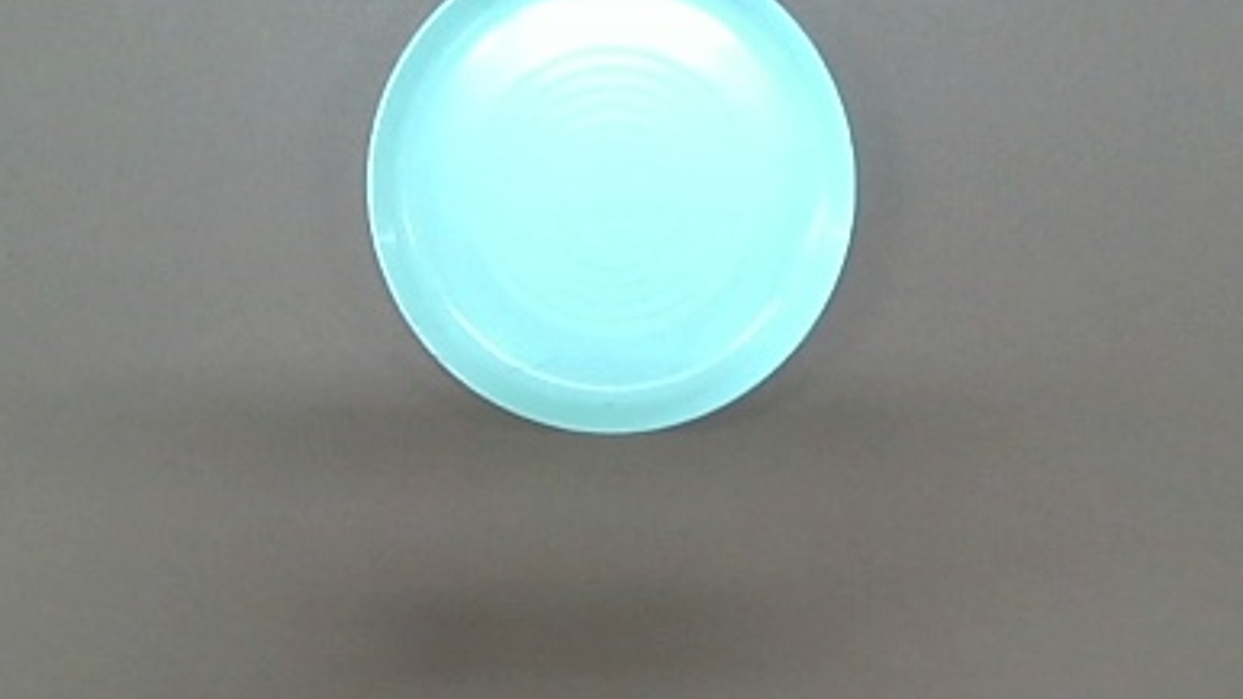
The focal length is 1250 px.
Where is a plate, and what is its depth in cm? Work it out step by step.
Pixel: (610, 146)
Edge pixels: (368, 183), (851, 183)
Span in the image = 851 - 368 = 483 px
Actual span ≈ 18.5 cm
Depth = focal length × actual span / span in the image = 1250 × 18.5 / 483 = 47.9 cm
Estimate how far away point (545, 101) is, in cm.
47.8
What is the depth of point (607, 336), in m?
0.499
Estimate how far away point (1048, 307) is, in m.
0.503
